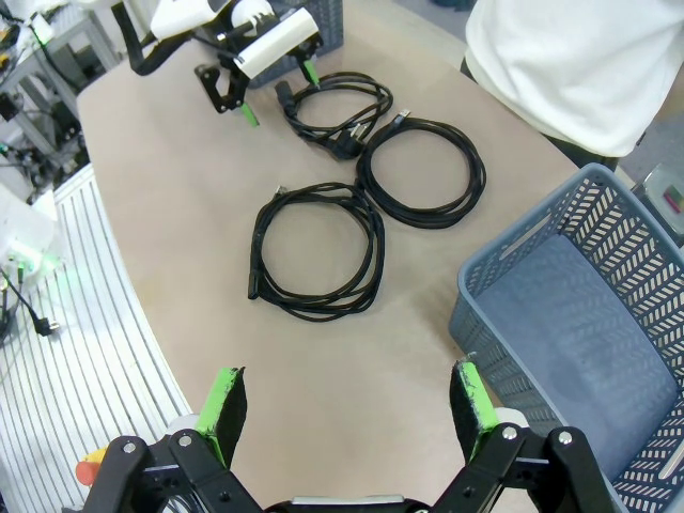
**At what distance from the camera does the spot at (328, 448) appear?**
~36.5 cm.

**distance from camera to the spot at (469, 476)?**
~7.7 cm.

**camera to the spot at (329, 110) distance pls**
~55.3 cm.

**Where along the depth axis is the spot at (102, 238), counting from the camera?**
~67.5 cm.

